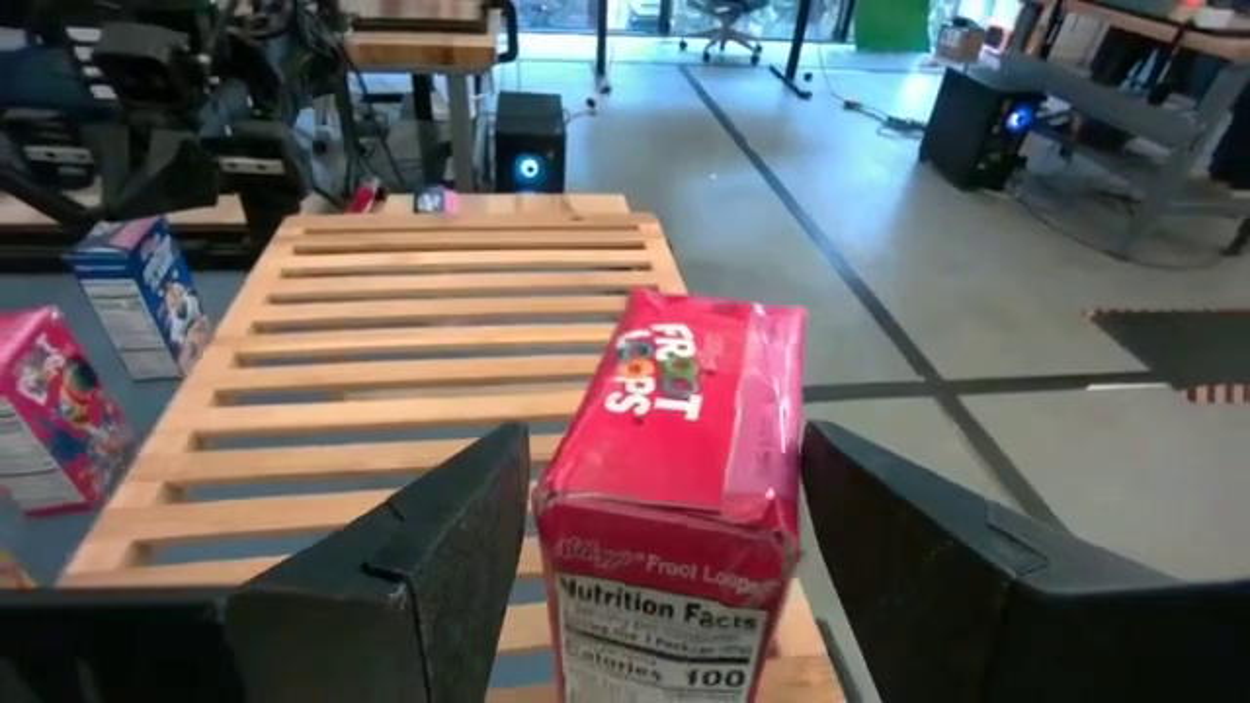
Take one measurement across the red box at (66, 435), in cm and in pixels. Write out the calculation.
True size ~ 12.2 cm
Endpoints: (66, 329), (66, 510)
Size in the image = 510 - 329 = 181 px
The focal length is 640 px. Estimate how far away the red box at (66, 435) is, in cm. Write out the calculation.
Distance from the camera = focal length * true size / size in the image = 640 * 12.2 / 181 = 43.1 cm
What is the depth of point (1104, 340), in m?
2.313
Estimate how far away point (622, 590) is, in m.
0.101
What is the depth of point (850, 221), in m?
2.954
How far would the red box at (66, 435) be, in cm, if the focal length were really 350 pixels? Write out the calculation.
Distance from the camera = focal length * true size / size in the image = 350 * 12.2 / 181 = 23.6 cm
